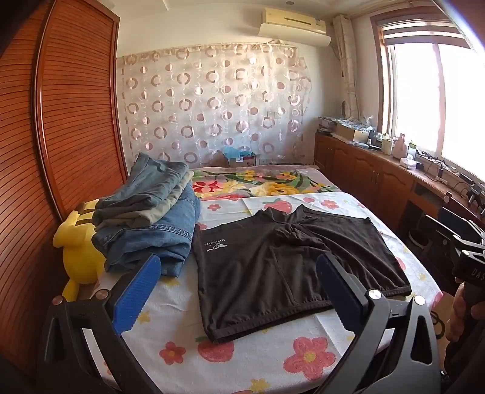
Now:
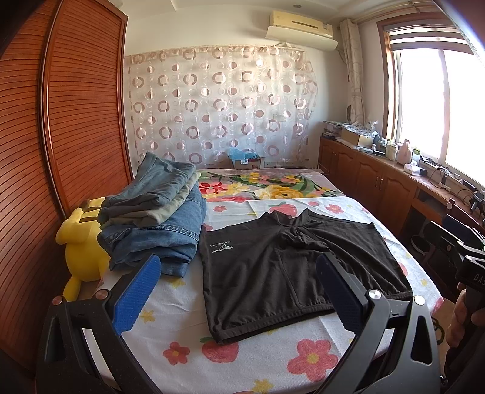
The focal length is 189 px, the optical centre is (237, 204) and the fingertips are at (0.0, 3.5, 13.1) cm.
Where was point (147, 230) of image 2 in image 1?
[140, 231]
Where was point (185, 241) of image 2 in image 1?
[178, 240]
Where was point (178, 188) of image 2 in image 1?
[170, 188]
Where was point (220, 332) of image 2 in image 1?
[214, 331]
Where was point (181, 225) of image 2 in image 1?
[174, 225]
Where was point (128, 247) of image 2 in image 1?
[122, 248]
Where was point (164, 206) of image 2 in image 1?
[156, 206]
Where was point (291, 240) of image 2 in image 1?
[285, 237]
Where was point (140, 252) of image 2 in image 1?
[134, 253]
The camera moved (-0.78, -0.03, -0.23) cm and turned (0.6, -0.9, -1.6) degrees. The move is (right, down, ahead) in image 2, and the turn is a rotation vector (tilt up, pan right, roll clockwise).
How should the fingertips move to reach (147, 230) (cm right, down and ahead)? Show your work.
In image 1: (140, 231)
Lens distortion: too large to triangulate
Depth by eye: about 26.6 cm
Right of the camera: about -14.0 cm
Down from the camera: about 4.1 cm
From the fingertips = (right, down, depth) - fingertips = (-14.0, 4.1, 26.6) - (0.0, 3.5, 13.1) = (-14.0, 0.6, 13.5) cm
Between the fingers? no
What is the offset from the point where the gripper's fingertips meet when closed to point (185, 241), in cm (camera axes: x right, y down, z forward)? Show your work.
In image 1: (178, 240)
Lens distortion: small
Without the rotation = (178, 240) rotated by (-0.6, 0.9, 1.6) degrees = (180, 240)
Shift in x = 180 - 185 = -5 px, too small to triangulate
Depth by eye: about 28.6 cm
Right of the camera: about -8.3 cm
Down from the camera: about 5.9 cm
From the fingertips = (right, down, depth) - fingertips = (-8.3, 5.9, 28.6) - (0.0, 3.5, 13.1) = (-8.3, 2.4, 15.5) cm
Between the fingers? no
